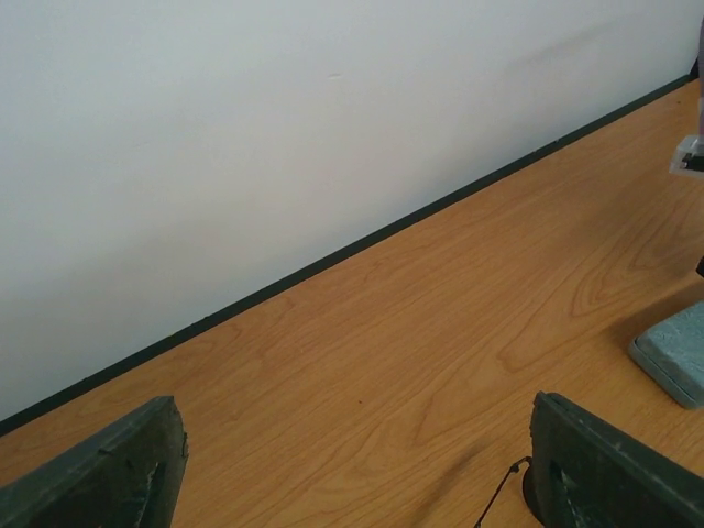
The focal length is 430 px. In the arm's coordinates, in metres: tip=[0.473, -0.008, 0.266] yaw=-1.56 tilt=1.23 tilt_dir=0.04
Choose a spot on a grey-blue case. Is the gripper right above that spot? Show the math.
Grey-blue case: at (668, 351)
Spot straight below the gripper: below the picture
Gap right in the picture ≈ 0.228 m
Gap up in the picture ≈ 0.153 m
Picture right, in the arm's axes = (cos(yaw), sin(yaw)) = (cos(-1.56), sin(-1.56)) = (0.011, -1.000)
Picture up, in the arm's axes = (-sin(yaw), cos(yaw)) = (1.000, 0.011)
Move = gap right × picture right + gap up × picture up = 0.228 × (0.011, -1.000) + 0.153 × (1.000, 0.011) = (0.156, -0.226) m
New position = tip + move = (0.473, -0.008) + (0.156, -0.226) = (0.629, -0.234) m
Distance to move = √(0.156² + (-0.226)²) = 0.275 m
Lined up (within 0.02 m)? 0.275 ≥ 0.02, so no
